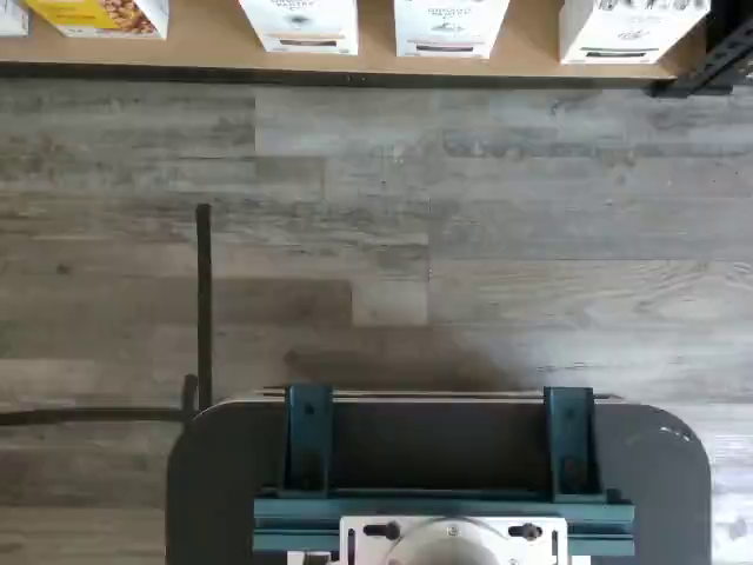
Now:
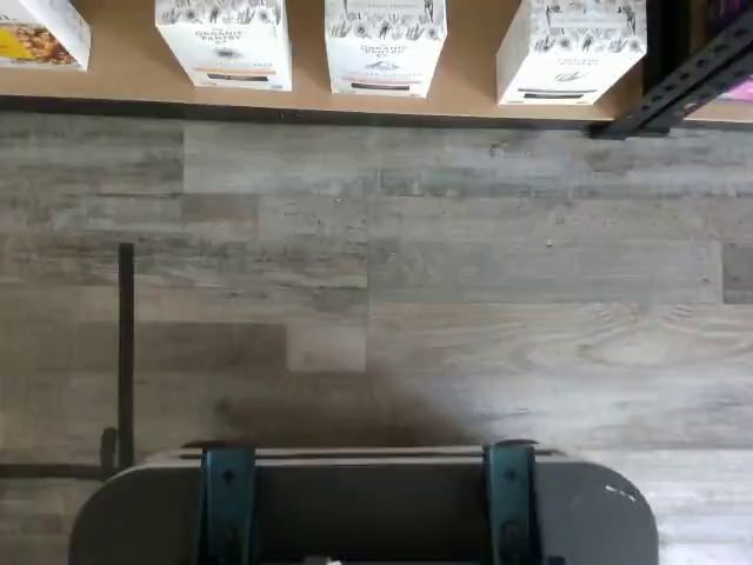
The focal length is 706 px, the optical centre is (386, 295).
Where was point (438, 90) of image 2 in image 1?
[501, 50]
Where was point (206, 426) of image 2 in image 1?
[280, 374]
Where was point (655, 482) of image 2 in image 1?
[710, 433]
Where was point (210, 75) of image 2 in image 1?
[281, 41]
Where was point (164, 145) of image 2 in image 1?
[237, 110]
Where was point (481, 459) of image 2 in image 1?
[541, 400]
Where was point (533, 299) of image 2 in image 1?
[592, 257]
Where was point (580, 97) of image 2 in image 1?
[643, 55]
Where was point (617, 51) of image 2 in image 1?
[681, 8]
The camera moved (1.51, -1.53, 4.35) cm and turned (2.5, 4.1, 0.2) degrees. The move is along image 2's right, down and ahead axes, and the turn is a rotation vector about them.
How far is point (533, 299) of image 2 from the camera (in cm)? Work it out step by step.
Match in image 1: (592, 257)
Lens distortion: small
Corrected for the turn = (592, 257) rotated by (-2.5, -4.1, -0.2) degrees = (538, 288)
Disparity in y = 288 - 299 = -11 px
Pixels from centre = 288 - 295 = -7 px
Depth = (focal length * move down - pixels from centre * move ahead) / disparity = (706 * (-1.53) - (-7) * 4.35) / (-11) = (-1080.18 - (-30.45)) / (-11) = -1049.73 / (-11) = 95.4 cm
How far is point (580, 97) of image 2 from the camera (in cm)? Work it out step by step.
Match in image 1: (643, 55)
Lens distortion: small
Corrected for the turn = (643, 55) rotated by (-2.5, -4.1, -0.2) degrees = (583, 93)
Disparity in y = 93 - 97 = -4 px, too small to triangulate
Depth ≈ 86.9 cm
